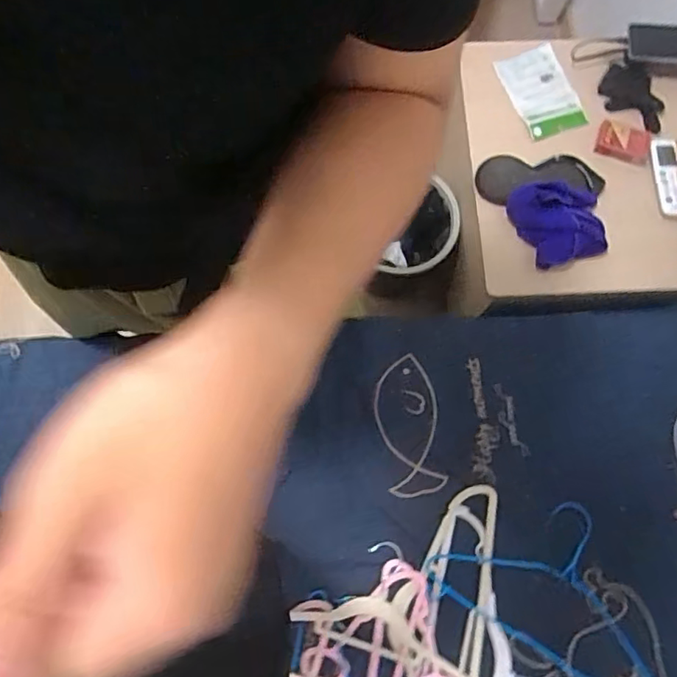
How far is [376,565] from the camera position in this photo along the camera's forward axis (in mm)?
815

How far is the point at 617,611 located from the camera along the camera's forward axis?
780 millimetres

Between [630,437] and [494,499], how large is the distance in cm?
24.3

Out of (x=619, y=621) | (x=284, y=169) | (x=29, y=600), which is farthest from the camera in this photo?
(x=619, y=621)

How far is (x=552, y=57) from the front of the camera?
90.4 cm

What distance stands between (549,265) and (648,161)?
0.212m

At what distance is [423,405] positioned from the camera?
33.95 inches

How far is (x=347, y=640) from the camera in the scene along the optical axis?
2.567ft

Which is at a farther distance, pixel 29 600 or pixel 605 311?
pixel 605 311

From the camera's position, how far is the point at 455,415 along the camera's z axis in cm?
85.8

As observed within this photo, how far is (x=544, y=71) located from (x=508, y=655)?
0.892m

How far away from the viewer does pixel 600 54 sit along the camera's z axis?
2.907 ft

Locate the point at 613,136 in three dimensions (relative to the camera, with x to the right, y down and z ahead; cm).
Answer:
(42.8, -31.4, 86.8)

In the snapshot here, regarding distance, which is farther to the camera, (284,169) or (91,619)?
(284,169)

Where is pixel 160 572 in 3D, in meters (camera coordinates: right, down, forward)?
(-0.054, 0.072, 0.172)

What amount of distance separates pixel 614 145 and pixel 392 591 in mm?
754

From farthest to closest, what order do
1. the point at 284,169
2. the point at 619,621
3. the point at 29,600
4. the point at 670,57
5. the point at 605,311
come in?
the point at 605,311, the point at 670,57, the point at 619,621, the point at 284,169, the point at 29,600

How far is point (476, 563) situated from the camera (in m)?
0.806

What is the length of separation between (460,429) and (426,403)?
0.063 metres

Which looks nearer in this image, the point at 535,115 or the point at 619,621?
the point at 619,621

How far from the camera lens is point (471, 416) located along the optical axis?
85.8cm

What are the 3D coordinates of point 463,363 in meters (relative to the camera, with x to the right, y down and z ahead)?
(0.198, 0.040, 0.882)

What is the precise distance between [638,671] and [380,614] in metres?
0.355
